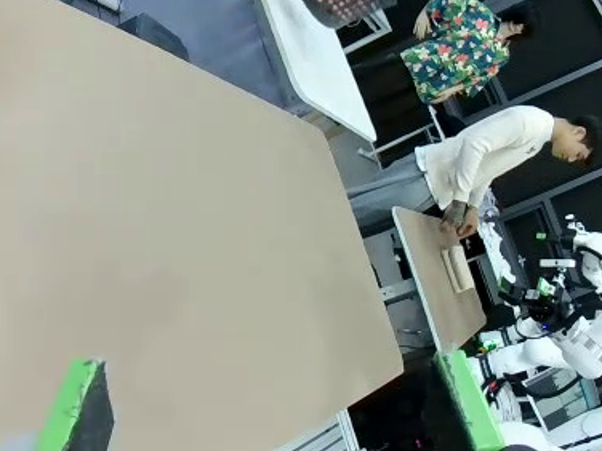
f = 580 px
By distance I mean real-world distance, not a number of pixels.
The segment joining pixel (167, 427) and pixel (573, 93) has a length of 3327 mm.
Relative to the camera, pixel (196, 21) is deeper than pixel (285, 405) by 2105 mm.
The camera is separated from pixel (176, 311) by 640 mm.
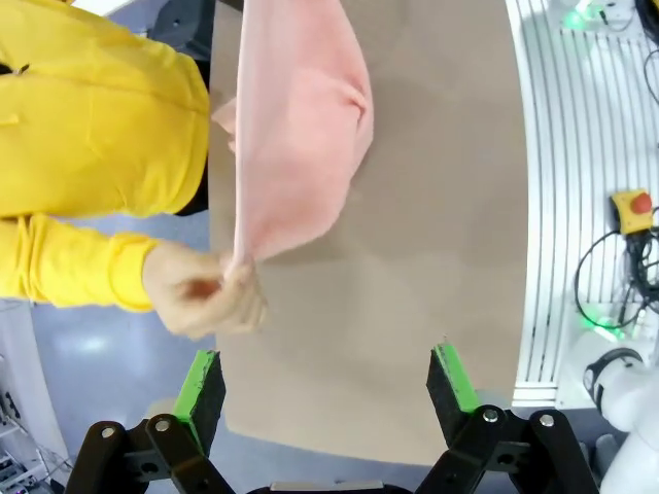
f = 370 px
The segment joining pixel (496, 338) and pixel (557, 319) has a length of 210 mm.
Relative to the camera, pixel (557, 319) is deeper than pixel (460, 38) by 123 mm.
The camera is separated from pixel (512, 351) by 578 mm.
